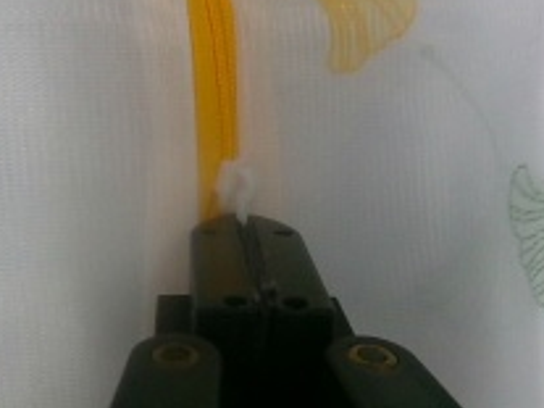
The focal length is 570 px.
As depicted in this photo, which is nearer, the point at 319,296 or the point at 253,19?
the point at 319,296

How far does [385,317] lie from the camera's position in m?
0.127

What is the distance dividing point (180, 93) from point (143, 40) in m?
0.012

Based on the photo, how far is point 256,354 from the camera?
0.252 feet

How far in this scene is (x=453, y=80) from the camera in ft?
0.423

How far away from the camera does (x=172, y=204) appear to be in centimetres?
9.8

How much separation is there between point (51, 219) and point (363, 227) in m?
0.064

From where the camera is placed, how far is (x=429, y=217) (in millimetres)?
129

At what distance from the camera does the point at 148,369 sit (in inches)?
2.58

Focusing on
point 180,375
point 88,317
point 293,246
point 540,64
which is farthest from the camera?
point 540,64

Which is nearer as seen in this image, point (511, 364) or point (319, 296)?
point (319, 296)

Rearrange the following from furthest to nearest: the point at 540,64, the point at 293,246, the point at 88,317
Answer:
the point at 540,64 > the point at 88,317 > the point at 293,246

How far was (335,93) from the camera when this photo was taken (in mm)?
121

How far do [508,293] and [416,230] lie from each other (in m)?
0.027

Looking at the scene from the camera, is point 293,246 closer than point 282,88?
Yes

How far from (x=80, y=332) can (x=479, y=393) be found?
9.0 centimetres

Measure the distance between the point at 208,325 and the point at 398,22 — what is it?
8.0 cm

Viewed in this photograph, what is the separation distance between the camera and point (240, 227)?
9.9cm

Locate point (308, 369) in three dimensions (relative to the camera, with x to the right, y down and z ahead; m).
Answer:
(0.005, 0.022, 0.077)

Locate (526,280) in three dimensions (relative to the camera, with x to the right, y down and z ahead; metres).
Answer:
(0.056, 0.017, 0.137)

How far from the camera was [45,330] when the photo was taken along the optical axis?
11.0 centimetres

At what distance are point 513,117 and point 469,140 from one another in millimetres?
12

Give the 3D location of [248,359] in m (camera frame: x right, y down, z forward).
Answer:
(-0.003, 0.021, 0.077)
